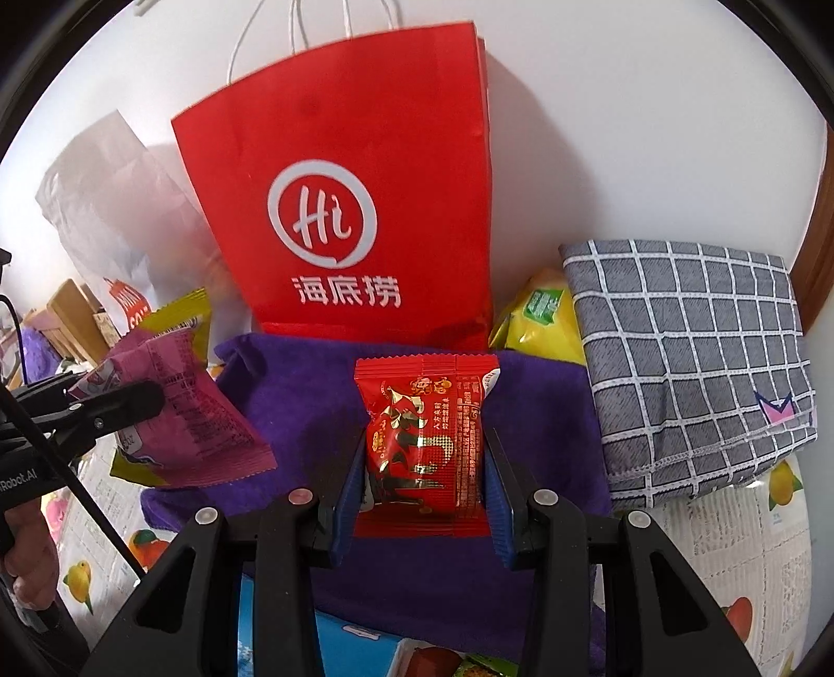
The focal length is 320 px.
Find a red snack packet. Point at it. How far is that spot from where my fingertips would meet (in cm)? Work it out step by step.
Where the fingertips would meet: pixel (426, 442), depth: about 12.9 cm
Red snack packet: pixel (425, 443), depth: about 9.9 cm
Ahead = object depth - fingertip depth = 9.9 - 12.9 = -3.0 cm
Right of the fingertips: about 0.0 cm
Down from the fingertips: about -0.8 cm
Distance = sqrt(ahead^2 + right^2 + down^2) = sqrt((-3.0)^2 + 0.0^2 + (-0.8)^2) = 3.1 cm
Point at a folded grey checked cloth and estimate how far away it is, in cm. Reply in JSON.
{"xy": [693, 359], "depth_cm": 20.7}
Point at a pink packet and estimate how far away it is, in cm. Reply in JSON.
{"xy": [176, 411], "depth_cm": 12.2}
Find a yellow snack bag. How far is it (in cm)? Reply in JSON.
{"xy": [542, 317], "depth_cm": 25.6}
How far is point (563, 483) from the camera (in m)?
0.190
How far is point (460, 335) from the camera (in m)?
0.256
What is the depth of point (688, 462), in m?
0.165
